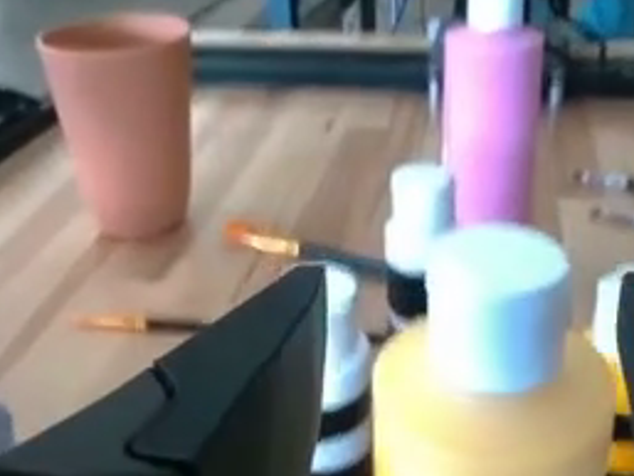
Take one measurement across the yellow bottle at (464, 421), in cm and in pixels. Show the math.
True size: about 4.5 cm
Edges: (373, 421), (610, 421)
Apparent size = 610 - 373 = 237 px
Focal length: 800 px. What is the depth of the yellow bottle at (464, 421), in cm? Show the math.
Depth = focal length * true size / apparent size = 800 * 4.5 / 237 = 15.2 cm
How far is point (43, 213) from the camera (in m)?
0.526
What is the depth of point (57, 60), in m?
0.429
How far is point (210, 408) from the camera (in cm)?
6.8
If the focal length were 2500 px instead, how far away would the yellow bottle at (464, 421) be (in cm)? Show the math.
Depth = focal length * true size / apparent size = 2500 * 4.5 / 237 = 47.5 cm
